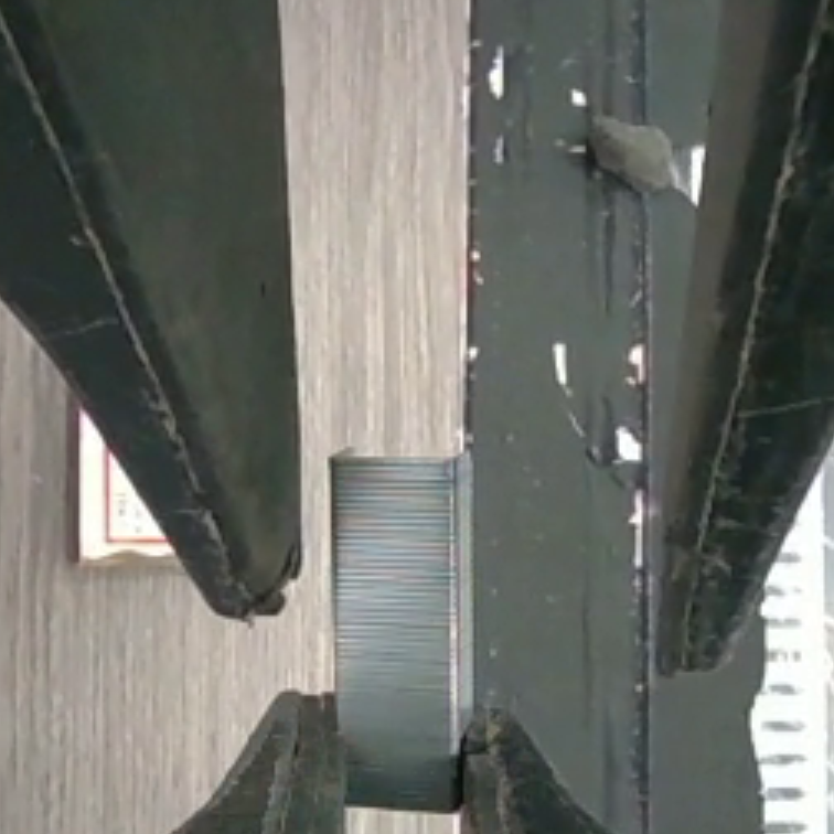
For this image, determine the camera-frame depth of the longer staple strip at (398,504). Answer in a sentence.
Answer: In camera coordinates, the longer staple strip at (398,504) has a depth of 0.125 m.
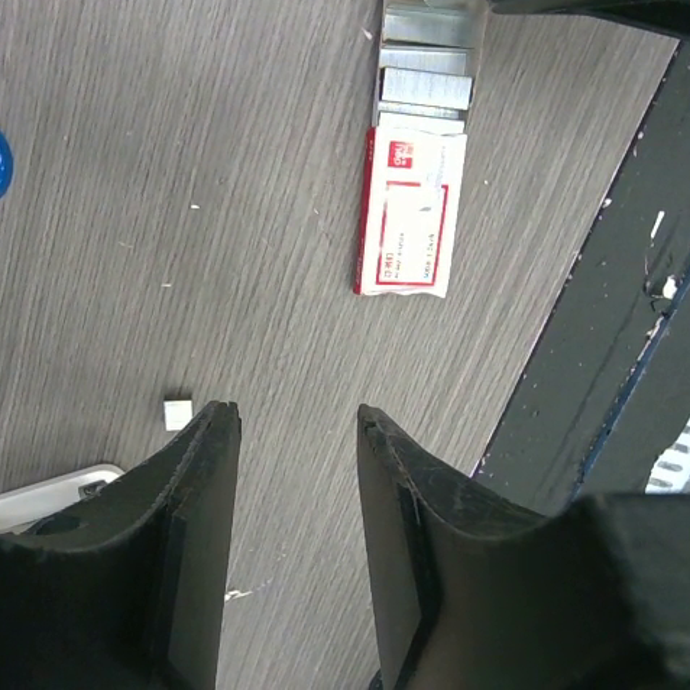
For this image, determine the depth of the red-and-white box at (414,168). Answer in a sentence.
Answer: In camera coordinates, the red-and-white box at (414,168) has a depth of 0.226 m.
